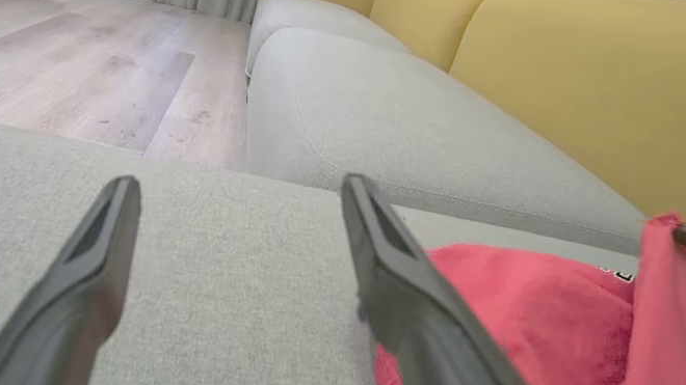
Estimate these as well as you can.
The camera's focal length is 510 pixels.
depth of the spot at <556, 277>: 32 centimetres
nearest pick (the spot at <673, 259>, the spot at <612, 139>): the spot at <673, 259>
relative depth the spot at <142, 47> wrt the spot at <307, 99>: 123 centimetres
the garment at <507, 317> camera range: 29 centimetres
